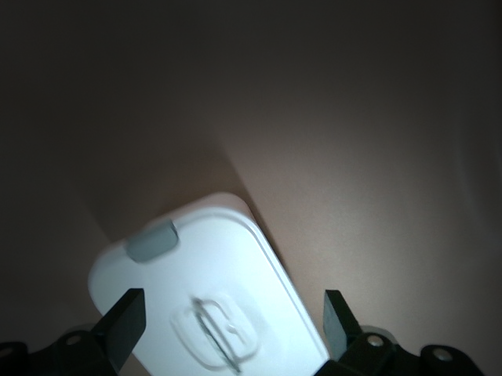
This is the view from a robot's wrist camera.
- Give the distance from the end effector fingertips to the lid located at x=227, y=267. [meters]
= 0.210
